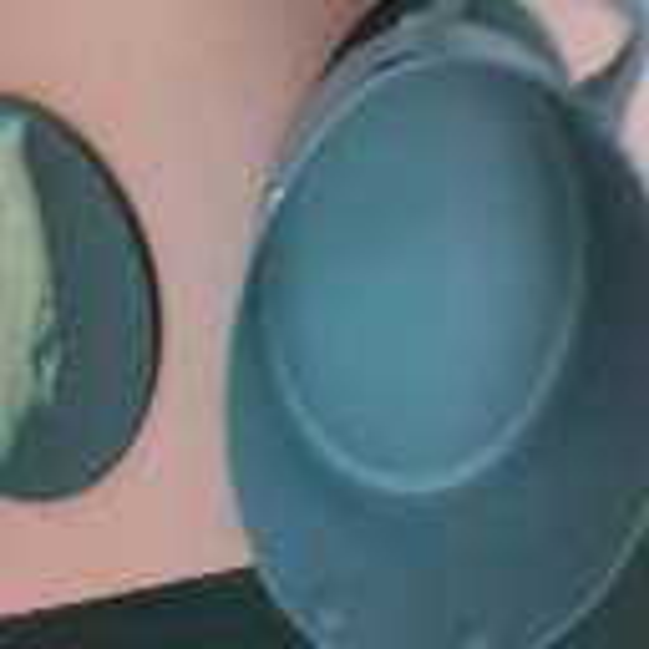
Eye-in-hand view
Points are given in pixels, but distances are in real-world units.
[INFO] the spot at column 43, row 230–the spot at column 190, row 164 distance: 5 cm
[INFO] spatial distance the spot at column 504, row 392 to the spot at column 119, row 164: 14 cm
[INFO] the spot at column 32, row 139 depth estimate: 21 cm
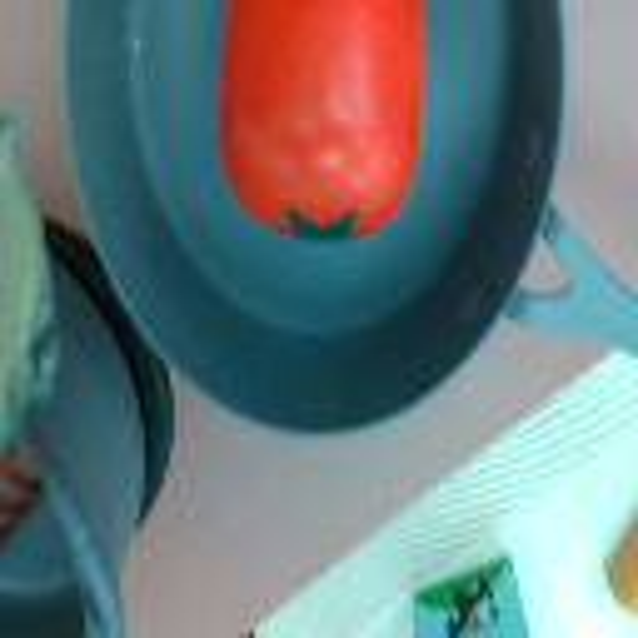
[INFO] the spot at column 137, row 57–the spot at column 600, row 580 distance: 31 cm
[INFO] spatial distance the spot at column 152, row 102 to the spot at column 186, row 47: 2 cm
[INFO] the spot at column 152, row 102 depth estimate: 22 cm
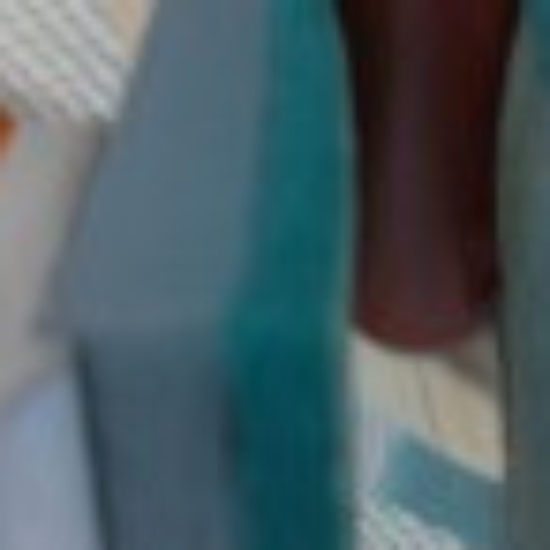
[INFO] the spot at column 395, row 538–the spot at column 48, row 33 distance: 6 cm
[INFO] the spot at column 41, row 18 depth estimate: 9 cm
